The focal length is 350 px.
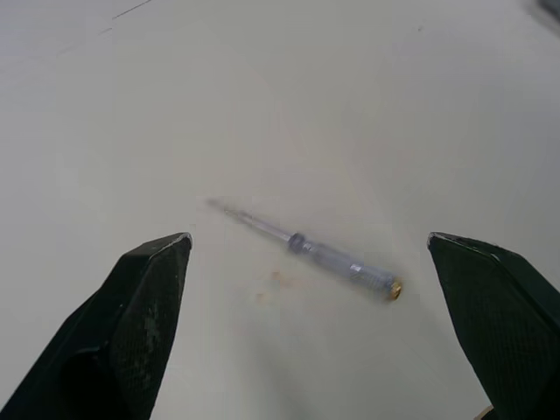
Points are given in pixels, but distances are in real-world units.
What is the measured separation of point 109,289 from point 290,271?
0.14 m

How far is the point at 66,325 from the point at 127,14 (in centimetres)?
32.8

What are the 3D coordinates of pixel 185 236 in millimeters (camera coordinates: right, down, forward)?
(-28, 8, 99)

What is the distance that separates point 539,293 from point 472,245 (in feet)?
0.07

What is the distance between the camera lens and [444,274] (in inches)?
3.65

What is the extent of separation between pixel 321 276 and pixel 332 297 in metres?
0.01

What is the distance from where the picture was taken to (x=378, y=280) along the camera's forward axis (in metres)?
0.19

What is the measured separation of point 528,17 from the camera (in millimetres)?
268

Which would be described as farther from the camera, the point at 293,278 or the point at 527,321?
the point at 293,278

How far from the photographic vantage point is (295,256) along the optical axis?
0.667ft

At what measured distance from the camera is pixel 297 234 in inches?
8.07

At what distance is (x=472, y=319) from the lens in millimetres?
79

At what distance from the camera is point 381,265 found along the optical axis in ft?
0.65

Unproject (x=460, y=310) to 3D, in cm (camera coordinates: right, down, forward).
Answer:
(4.4, 2.5, 8.5)

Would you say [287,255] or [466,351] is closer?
[466,351]

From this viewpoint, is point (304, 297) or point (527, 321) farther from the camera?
point (304, 297)

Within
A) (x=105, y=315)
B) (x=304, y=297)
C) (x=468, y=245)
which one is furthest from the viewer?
(x=304, y=297)

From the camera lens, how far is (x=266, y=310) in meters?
0.19

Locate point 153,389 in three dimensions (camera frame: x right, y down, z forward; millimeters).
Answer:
(-27, 38, 71)

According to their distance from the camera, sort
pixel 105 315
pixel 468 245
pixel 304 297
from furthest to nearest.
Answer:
pixel 304 297, pixel 468 245, pixel 105 315

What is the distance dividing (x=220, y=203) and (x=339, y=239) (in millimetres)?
79

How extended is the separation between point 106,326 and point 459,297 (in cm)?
7.9

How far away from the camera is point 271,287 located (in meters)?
0.20
